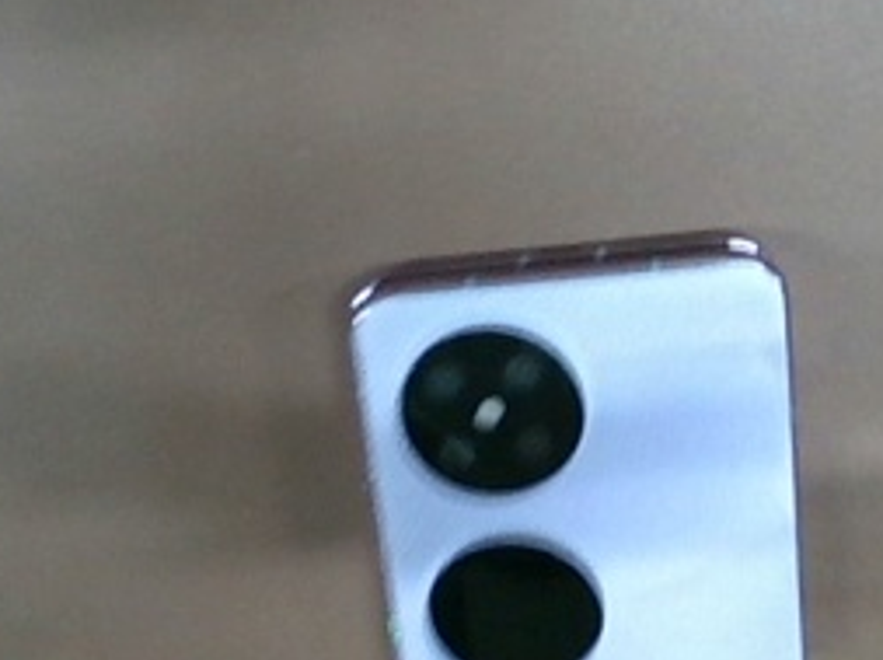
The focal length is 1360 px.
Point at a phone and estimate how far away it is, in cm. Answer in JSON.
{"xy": [570, 406], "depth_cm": 24.6}
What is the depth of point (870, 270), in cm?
25.0
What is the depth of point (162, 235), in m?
0.26
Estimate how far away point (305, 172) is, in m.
0.25
